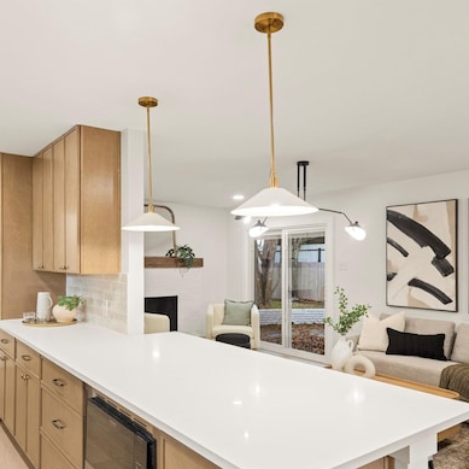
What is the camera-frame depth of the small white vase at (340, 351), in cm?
362.9
